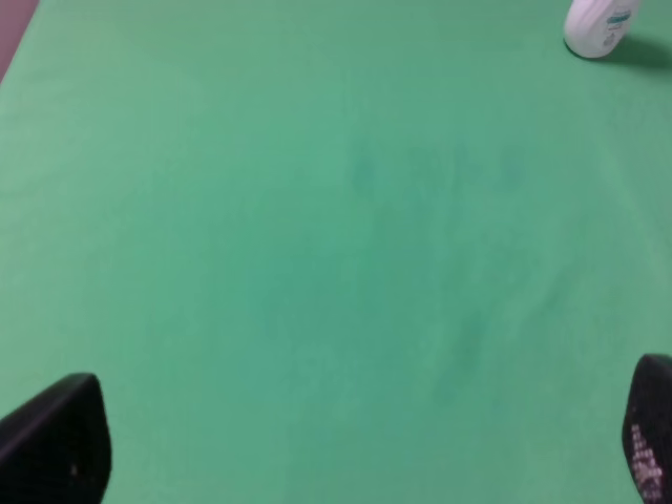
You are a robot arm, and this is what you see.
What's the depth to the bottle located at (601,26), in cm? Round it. 39
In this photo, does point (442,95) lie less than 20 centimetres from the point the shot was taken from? no
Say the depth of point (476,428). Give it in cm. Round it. 28
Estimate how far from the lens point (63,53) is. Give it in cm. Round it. 40
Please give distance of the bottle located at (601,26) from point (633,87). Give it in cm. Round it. 5
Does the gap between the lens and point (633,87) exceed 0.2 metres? yes
